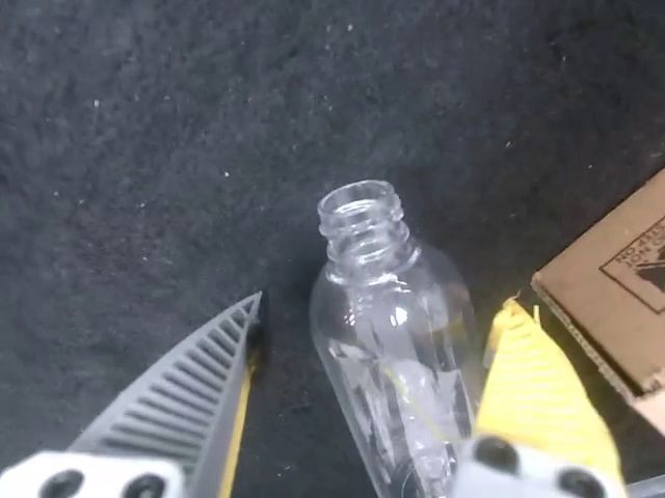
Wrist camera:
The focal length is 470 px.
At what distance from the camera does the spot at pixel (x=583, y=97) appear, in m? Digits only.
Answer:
0.122
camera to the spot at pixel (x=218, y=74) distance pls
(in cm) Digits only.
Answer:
11.7
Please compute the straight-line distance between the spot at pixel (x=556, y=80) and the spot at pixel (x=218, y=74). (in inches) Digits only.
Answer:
3.3
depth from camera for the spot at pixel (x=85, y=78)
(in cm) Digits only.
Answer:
11.6
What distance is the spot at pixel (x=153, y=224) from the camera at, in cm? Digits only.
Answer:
13.2
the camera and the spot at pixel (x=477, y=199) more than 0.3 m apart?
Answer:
no
